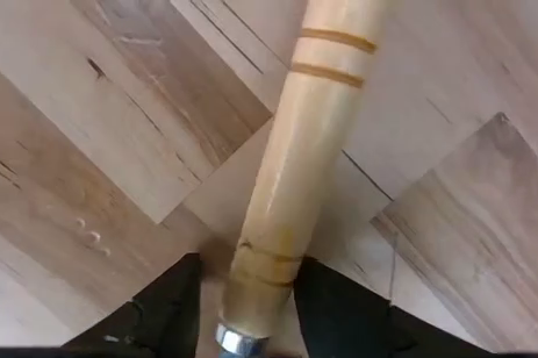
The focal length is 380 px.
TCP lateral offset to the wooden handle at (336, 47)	1.4 centimeters right.
